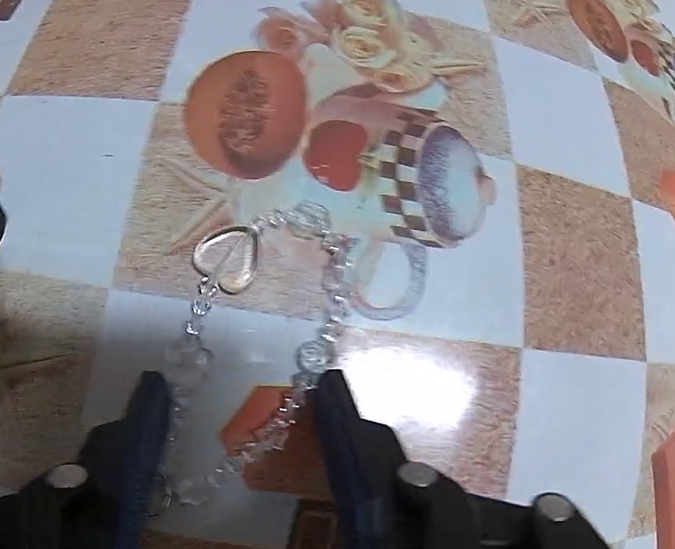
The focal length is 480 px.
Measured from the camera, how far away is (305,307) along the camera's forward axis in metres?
0.137

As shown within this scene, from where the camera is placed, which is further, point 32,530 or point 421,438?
point 421,438

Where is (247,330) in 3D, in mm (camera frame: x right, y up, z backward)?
(-25, -16, -132)

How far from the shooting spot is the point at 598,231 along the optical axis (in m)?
0.166

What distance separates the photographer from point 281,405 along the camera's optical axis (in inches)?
5.05

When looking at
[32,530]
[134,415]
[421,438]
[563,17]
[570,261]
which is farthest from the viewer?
[563,17]

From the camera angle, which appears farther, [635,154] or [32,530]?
[635,154]

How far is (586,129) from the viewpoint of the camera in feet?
0.594

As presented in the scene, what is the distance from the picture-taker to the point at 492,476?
0.438 feet

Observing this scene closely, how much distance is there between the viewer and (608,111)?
0.617 ft

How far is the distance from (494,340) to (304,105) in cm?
10.0

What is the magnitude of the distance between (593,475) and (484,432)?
2.01 inches

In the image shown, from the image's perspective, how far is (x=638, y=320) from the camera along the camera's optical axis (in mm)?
160

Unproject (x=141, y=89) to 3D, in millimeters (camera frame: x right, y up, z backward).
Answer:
(-67, 66, -148)

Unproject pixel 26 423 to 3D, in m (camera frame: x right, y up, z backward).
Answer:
(-0.088, -0.044, -0.112)

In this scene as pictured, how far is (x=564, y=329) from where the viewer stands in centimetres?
15.1

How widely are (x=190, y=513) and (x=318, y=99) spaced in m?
0.138

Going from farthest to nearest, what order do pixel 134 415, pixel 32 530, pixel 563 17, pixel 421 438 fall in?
pixel 563 17 > pixel 421 438 > pixel 134 415 > pixel 32 530

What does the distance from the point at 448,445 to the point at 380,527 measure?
0.066 m

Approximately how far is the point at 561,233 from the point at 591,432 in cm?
7.1

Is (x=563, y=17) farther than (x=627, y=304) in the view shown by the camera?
Yes

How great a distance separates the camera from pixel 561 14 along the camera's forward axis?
0.205m

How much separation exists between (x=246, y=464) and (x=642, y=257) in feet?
0.555
